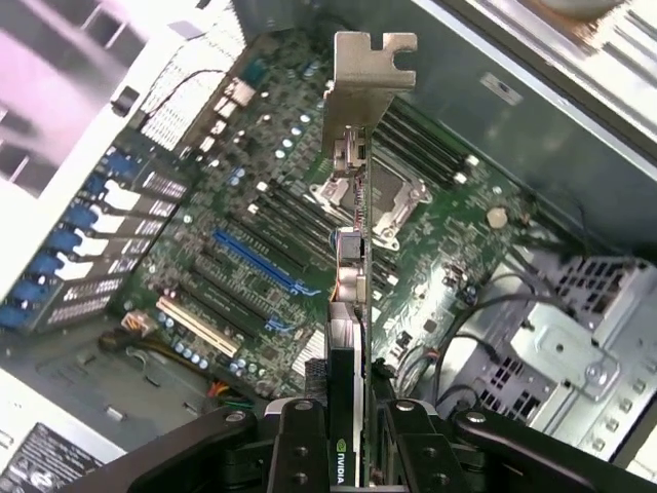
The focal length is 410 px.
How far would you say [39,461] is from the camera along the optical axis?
241 mm

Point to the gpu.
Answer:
(352, 257)

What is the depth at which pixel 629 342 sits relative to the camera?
0.319 m

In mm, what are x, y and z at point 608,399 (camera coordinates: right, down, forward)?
(224, 118, 319)

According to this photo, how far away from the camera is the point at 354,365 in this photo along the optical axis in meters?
0.132

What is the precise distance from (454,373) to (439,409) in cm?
4.5

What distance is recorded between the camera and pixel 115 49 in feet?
1.193

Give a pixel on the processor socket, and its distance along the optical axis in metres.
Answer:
(385, 200), 0.387 metres

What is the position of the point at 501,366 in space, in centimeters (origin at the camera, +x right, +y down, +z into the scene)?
(17.3, 11.5, 40.1)

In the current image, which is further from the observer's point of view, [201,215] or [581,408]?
[201,215]

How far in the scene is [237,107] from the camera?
36.2 cm

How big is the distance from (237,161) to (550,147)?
266mm

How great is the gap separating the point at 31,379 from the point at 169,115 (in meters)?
0.203

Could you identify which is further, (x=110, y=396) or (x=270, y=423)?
(x=110, y=396)

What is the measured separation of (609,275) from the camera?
344 mm

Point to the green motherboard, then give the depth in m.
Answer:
[257,205], 0.383 m

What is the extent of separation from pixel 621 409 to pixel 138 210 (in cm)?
41.5

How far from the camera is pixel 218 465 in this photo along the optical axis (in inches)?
3.64

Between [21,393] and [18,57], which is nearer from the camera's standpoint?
[21,393]

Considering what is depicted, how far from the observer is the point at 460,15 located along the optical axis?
0.240 metres
